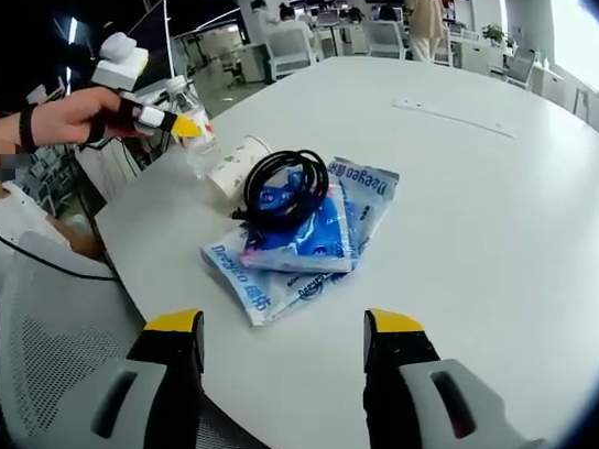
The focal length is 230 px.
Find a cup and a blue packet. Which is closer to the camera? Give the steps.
Cup: pixel (228, 176), depth ≈ 28.1 cm
Blue packet: pixel (268, 293), depth ≈ 19.8 cm
Depths: 19.8 < 28.1
Answer: blue packet
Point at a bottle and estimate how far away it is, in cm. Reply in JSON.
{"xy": [202, 149], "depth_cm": 33.2}
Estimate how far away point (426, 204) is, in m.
0.23
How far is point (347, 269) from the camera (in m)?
0.19
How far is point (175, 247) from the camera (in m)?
0.28
